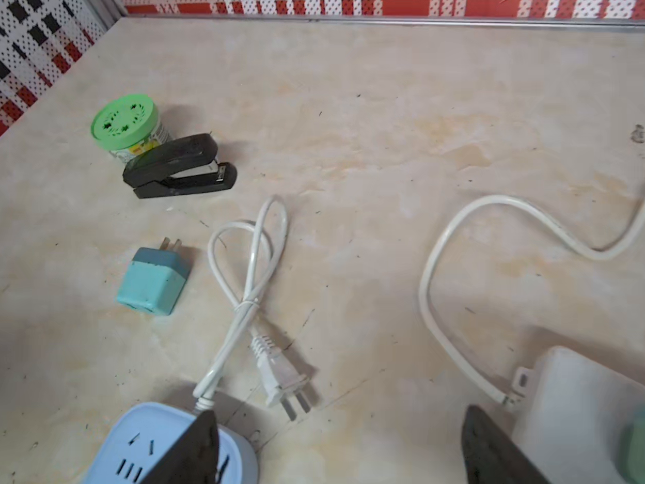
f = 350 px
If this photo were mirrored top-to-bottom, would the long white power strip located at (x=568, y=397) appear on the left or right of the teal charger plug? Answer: right
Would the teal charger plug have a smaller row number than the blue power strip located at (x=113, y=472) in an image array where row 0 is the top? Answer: yes
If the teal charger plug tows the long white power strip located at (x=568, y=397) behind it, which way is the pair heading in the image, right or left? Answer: left
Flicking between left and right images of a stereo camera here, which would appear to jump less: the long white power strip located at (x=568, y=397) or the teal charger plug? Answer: the teal charger plug
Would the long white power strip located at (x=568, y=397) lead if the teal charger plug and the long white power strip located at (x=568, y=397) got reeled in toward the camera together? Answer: yes
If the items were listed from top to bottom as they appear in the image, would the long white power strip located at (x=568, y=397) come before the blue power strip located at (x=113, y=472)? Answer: yes
